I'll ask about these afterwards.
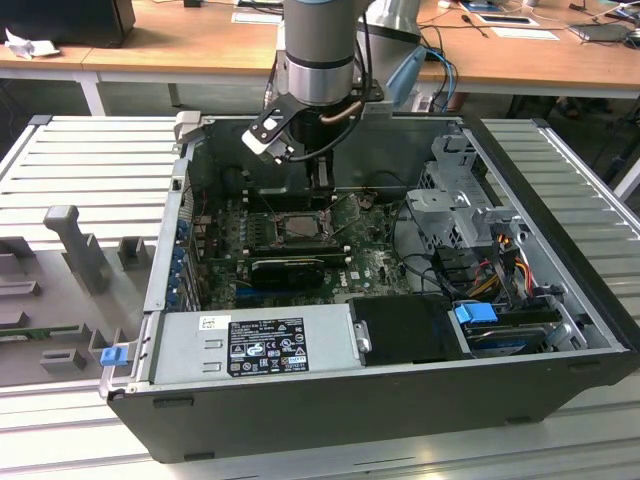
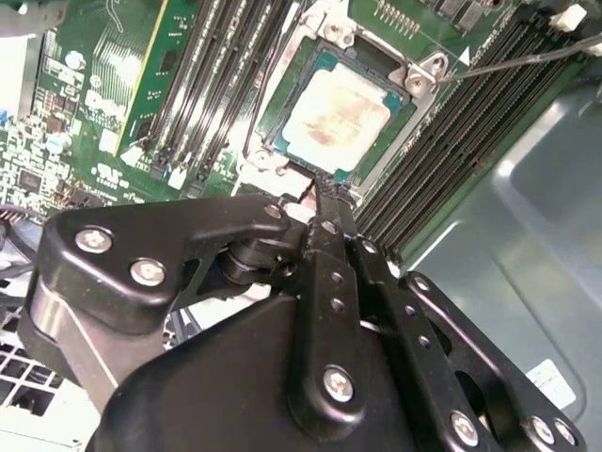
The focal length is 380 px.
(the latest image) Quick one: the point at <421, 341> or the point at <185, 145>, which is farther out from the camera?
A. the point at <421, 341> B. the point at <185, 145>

B

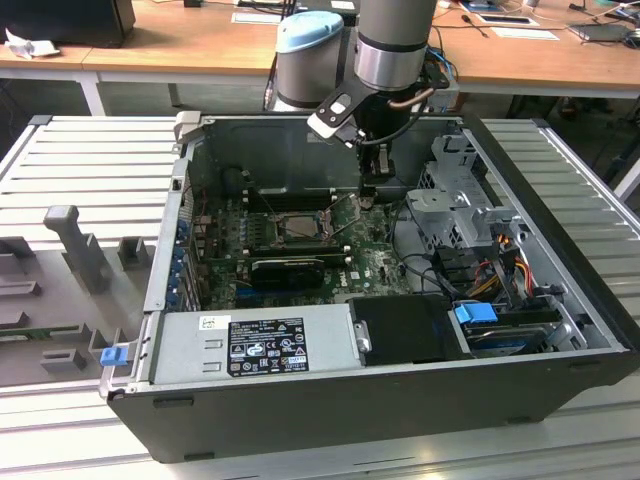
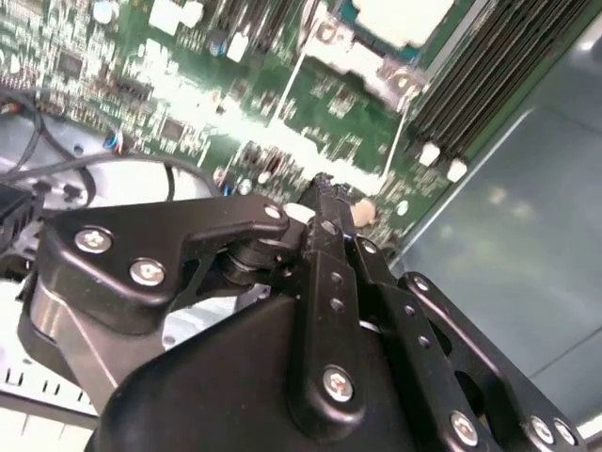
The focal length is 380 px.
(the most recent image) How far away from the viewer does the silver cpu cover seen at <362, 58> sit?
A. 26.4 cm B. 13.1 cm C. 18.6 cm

C

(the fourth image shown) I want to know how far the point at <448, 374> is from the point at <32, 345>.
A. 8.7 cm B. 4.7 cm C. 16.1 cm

A

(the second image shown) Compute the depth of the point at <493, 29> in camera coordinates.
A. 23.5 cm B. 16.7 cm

B

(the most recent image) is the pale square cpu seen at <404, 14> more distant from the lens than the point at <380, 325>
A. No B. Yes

B

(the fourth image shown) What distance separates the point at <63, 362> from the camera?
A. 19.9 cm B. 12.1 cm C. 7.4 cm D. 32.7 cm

C

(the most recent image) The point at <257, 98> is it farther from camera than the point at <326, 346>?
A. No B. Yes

B

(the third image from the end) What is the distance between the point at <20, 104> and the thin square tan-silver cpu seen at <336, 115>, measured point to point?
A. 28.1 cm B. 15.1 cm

B

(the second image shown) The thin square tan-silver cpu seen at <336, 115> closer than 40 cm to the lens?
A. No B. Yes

B

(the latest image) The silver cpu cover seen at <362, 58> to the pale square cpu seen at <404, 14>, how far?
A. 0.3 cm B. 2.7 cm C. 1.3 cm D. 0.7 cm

B

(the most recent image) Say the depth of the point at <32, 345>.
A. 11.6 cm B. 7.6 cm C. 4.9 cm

B

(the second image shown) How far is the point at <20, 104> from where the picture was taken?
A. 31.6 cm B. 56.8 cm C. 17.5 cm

C

